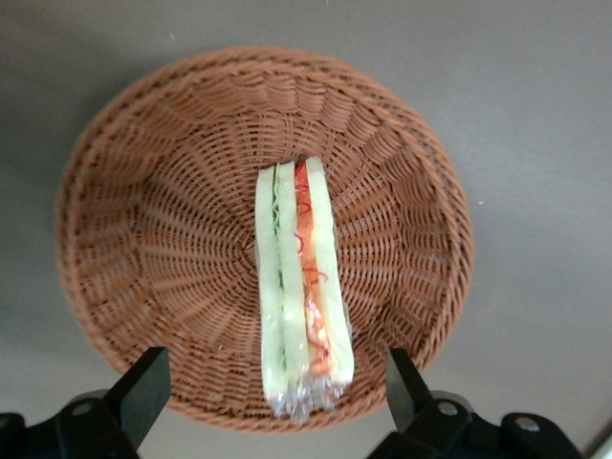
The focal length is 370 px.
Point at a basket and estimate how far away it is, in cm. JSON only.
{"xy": [163, 220], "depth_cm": 29.2}
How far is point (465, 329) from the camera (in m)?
0.34
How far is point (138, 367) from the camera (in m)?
0.13
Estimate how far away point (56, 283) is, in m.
0.32
